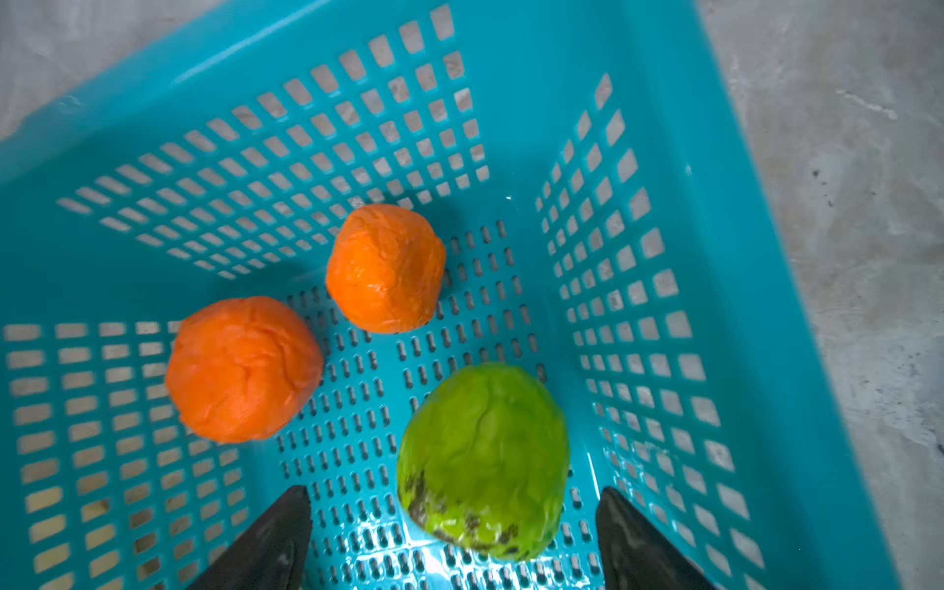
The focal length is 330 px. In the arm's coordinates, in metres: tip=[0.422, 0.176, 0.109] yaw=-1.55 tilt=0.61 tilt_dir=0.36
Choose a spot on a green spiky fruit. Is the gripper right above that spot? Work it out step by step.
Green spiky fruit: at (483, 461)
Going straight down, the gripper lands at: (465, 478)
Error right in the picture ≈ 0.006 m
Error up in the picture ≈ 0.004 m
Picture right, in the arm's axes = (cos(yaw), sin(yaw)) = (cos(-1.55), sin(-1.55)) = (0.021, -1.000)
Picture up, in the arm's axes = (-sin(yaw), cos(yaw)) = (1.000, 0.021)
Move = error right × picture right + error up × picture up = 0.006 × (0.021, -1.000) + 0.004 × (1.000, 0.021) = (0.004, -0.006) m
New position = tip + move = (0.422, 0.176) + (0.004, -0.006) = (0.426, 0.170) m
Distance to move = √(0.004² + (-0.006)²) = 0.007 m
Lined up (within 0.02 m)? 0.007 < 0.02, so yes
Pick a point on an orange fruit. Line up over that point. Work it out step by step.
Orange fruit: at (388, 256)
Going straight down, the gripper lands at: (465, 478)
Error right in the picture ≈ -0.035 m
Error up in the picture ≈ 0.076 m
Picture right, in the arm's axes = (cos(yaw), sin(yaw)) = (cos(-1.55), sin(-1.55)) = (0.021, -1.000)
Picture up, in the arm's axes = (-sin(yaw), cos(yaw)) = (1.000, 0.021)
Move = error right × picture right + error up × picture up = -0.035 × (0.021, -1.000) + 0.076 × (1.000, 0.021) = (0.075, 0.037) m
New position = tip + move = (0.422, 0.176) + (0.075, 0.037) = (0.497, 0.213) m
Distance to move = √(0.075² + 0.037²) = 0.084 m
Lined up before moving (within 0.02 m)? 0.084 ≥ 0.02, so no
